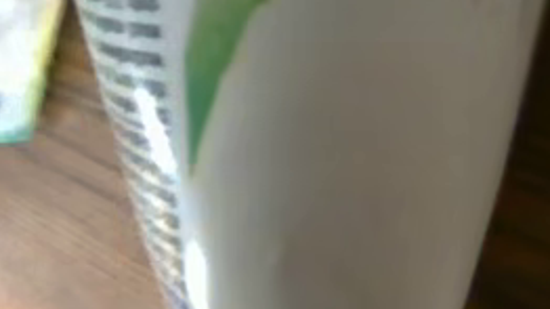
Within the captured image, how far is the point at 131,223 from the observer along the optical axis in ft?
0.528

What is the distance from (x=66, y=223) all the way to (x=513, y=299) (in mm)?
130

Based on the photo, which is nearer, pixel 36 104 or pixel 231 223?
pixel 231 223

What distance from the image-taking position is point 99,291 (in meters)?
0.184

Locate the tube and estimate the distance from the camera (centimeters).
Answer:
(336,110), 5.2 centimeters

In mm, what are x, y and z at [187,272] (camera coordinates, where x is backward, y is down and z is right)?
(-61, 10, -8)

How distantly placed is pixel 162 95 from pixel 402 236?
2.3 cm

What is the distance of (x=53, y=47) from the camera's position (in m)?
0.162

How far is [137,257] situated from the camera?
164mm

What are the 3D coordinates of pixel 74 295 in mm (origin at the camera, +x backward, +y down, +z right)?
(-197, 40, -57)

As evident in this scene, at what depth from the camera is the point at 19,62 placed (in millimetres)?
153

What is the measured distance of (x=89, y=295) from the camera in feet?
0.623

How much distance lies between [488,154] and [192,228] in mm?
27

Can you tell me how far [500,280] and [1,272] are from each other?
18.9 cm

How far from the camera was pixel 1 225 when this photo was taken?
0.221m

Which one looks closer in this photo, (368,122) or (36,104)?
(368,122)

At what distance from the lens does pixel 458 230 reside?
0.196ft

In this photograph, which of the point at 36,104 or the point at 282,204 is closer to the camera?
the point at 282,204
